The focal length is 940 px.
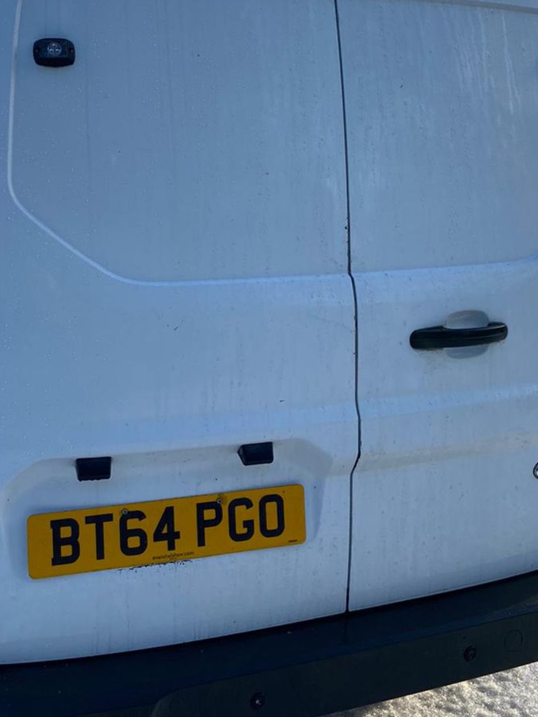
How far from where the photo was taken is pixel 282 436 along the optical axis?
2.18m

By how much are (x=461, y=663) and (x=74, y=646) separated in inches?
37.5

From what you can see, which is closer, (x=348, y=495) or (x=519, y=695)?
(x=348, y=495)

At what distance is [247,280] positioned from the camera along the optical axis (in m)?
2.11

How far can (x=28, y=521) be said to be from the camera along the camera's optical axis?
199 cm

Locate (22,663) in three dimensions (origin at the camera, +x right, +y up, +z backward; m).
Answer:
(-0.54, -0.66, -2.05)

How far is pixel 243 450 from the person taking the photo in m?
2.15

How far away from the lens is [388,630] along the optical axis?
2.33 m

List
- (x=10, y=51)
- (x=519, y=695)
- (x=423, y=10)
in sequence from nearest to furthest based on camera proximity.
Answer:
(x=10, y=51)
(x=423, y=10)
(x=519, y=695)

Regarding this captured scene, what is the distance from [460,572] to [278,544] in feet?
1.79

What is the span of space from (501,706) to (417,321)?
54.3 inches

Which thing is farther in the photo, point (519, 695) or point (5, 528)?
point (519, 695)

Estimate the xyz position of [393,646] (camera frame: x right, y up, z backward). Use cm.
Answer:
(29, -68, -230)

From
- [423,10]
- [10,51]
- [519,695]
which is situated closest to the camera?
[10,51]

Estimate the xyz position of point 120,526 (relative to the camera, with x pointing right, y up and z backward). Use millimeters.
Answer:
(-326, -364, -2057)

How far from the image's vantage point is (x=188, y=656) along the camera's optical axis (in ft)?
7.08

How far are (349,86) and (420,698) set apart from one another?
75.3 inches

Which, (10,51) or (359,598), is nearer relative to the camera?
(10,51)

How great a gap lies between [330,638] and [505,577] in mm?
565

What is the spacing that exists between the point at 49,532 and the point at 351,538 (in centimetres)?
74

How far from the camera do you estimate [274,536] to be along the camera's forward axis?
7.29 ft

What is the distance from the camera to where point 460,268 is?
2350 mm

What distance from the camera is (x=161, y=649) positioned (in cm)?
216
